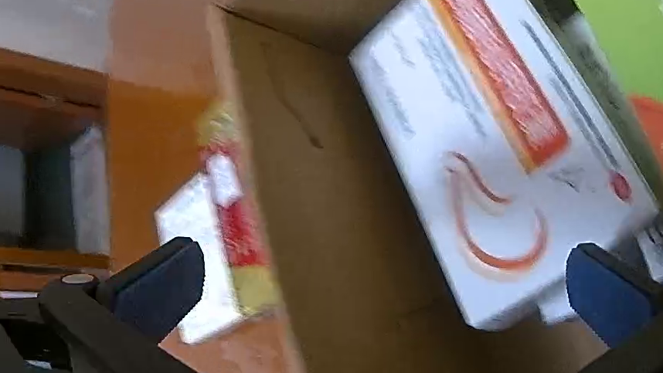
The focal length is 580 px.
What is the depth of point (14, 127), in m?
2.036
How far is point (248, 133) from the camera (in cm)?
21.0
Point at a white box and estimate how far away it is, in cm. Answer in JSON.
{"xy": [515, 169], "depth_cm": 20.3}
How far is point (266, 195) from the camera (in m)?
0.200
